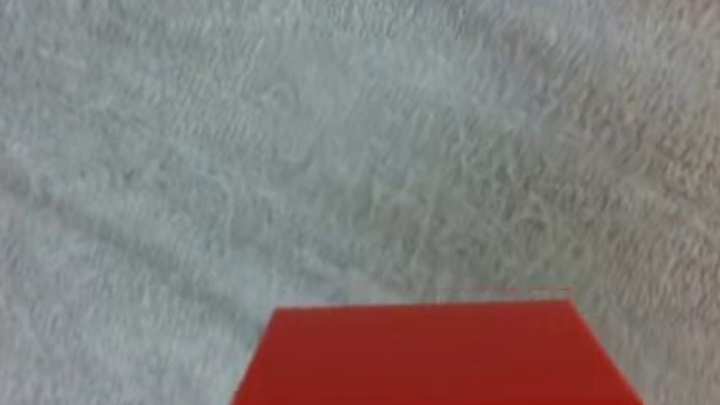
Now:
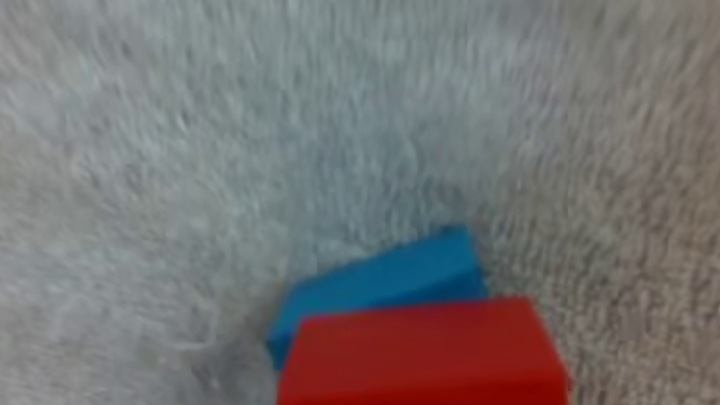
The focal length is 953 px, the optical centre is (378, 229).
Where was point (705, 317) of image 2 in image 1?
out of view
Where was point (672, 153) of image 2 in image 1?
out of view
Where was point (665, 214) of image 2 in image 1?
out of view
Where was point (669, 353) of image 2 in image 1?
out of view
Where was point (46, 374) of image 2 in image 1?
out of view
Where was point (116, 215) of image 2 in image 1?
out of view
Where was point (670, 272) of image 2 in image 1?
out of view
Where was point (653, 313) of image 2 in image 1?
out of view
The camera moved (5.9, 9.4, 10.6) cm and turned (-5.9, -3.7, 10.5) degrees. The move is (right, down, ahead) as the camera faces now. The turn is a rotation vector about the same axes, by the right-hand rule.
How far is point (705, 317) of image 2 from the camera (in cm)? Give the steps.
Match in image 1: out of view, so can't triangulate
Depth ≈ 20.3 cm
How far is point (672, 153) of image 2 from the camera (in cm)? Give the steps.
Match in image 1: out of view, so can't triangulate
Depth ≈ 19.2 cm
